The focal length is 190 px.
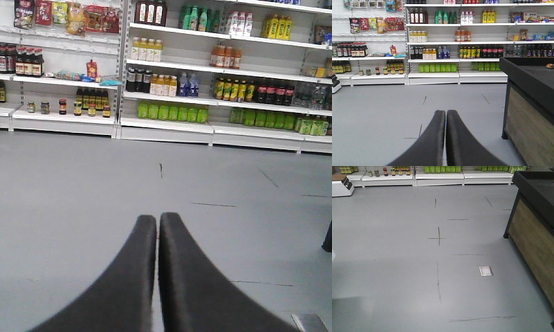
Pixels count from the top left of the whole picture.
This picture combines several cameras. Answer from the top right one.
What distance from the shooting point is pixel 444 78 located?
10.434 feet

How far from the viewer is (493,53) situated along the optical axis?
126.70 inches

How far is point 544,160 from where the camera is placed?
40.50 inches

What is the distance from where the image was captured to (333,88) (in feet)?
9.323

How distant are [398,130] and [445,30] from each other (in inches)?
81.21

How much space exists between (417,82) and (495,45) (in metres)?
1.523

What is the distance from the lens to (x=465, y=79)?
10.471ft

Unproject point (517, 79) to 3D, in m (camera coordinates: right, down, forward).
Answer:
(0.488, -0.022, 1.216)

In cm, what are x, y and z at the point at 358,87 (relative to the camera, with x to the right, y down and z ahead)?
(-138.5, 7.3, 310.0)

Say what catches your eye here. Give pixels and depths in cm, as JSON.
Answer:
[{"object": "counter", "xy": [536, 81], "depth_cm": 97.6}]

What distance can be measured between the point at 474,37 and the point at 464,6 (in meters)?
0.578

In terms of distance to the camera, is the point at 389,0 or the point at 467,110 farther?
the point at 389,0

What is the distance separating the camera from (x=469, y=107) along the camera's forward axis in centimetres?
233.2

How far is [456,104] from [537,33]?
83.16 inches

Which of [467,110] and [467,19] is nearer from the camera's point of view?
[467,110]

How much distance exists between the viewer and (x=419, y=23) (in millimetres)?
2990

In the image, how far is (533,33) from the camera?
3.318 metres

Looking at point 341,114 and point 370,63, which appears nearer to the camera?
point 341,114
